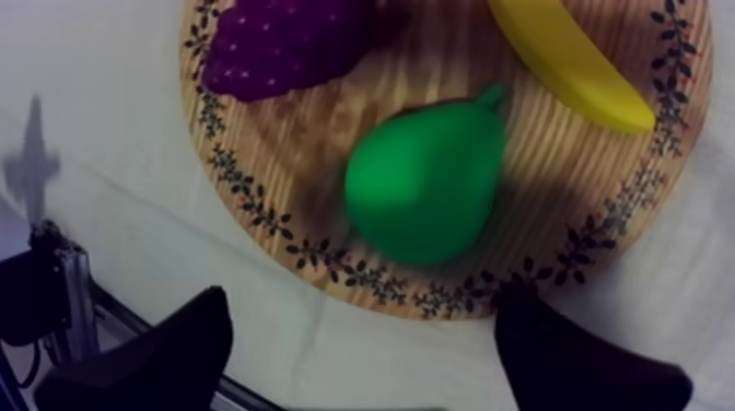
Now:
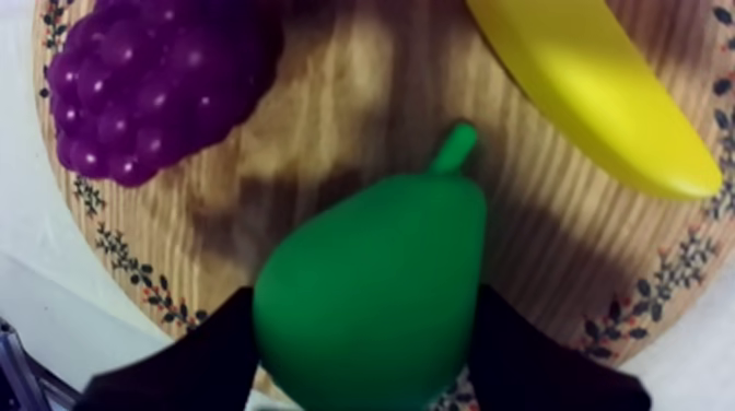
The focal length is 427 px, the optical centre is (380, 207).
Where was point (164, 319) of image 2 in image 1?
[252, 223]
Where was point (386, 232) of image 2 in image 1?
[433, 124]
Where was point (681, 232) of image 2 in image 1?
[635, 163]
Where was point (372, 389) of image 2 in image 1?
[414, 216]
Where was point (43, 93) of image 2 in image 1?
[187, 44]
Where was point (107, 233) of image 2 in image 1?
[221, 151]
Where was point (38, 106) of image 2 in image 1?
[180, 54]
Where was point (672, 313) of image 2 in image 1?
[634, 230]
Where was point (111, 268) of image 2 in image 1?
[216, 180]
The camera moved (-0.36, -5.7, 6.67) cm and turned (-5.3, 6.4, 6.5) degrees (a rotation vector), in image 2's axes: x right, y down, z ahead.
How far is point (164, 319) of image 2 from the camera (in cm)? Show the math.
In image 1: (252, 223)
Lens distortion: too large to triangulate
Depth ≈ 18.0 cm
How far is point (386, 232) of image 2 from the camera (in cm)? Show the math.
In image 1: (433, 124)
Lens distortion: small
Without the rotation = (433, 124) rotated by (5.3, -6.4, -6.5) degrees = (374, 80)
Shift in y = 80 - 232 = -152 px
Pixels from centre = 80 - 207 = -127 px
Depth = (focal length · move down - pixels from centre · move ahead) / shift = (427 · (-5.7) - (-127) · 6.67) / (-152) = (-2433.9 - (-847.09)) / (-152) = -1586.81 / (-152) = 10.4 cm
